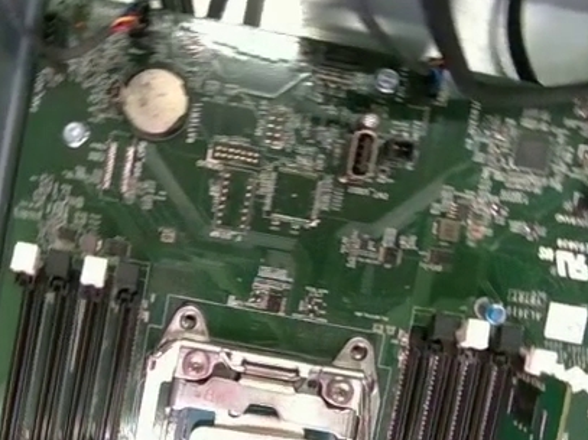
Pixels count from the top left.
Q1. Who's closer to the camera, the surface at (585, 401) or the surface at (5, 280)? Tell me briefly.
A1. It's the surface at (5, 280).

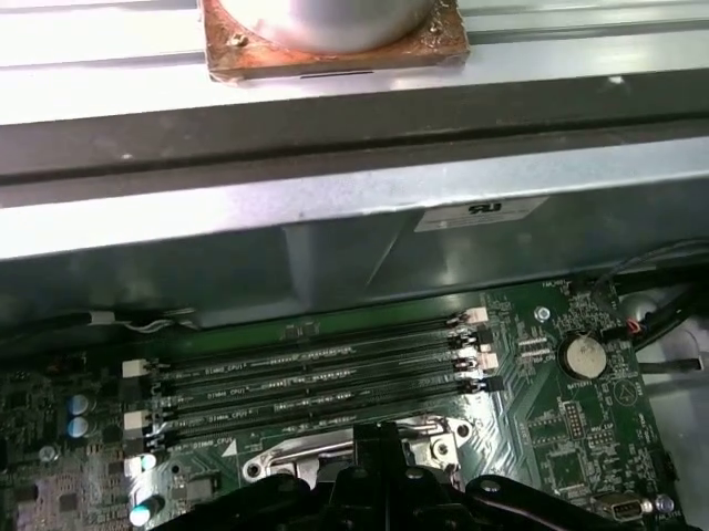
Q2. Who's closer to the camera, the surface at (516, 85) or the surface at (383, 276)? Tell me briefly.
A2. It's the surface at (516, 85).

